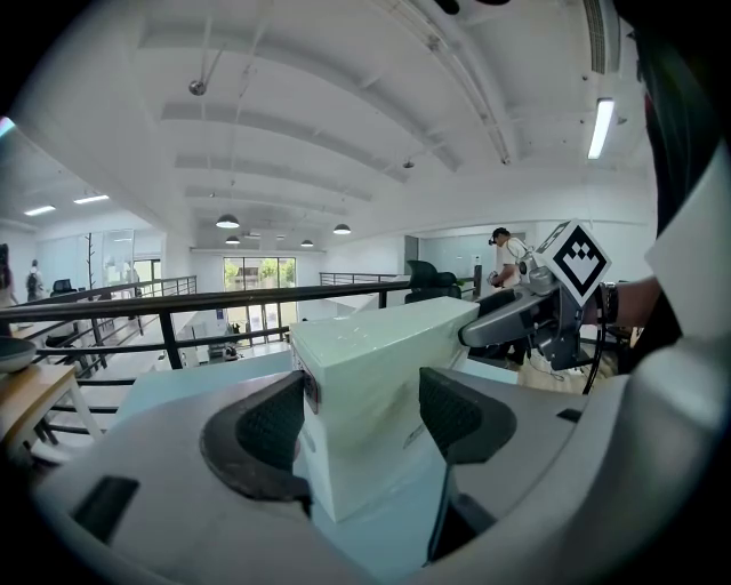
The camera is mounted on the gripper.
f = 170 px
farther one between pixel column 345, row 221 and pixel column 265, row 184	pixel column 345, row 221
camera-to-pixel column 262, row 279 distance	6.13 meters
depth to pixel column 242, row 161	2.88 meters
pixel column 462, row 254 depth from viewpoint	5.02 meters
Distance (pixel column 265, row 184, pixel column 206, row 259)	3.64 meters
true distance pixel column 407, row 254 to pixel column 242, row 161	5.13 meters
